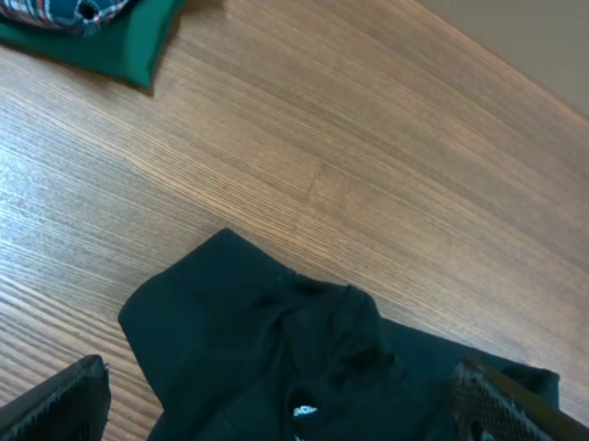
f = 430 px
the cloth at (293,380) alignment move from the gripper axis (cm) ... right 0.7 / down 18.3
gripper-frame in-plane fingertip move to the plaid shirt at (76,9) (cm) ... left 15.3 / up 7.6
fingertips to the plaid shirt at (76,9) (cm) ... 32.8
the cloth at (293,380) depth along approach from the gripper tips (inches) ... 6.9
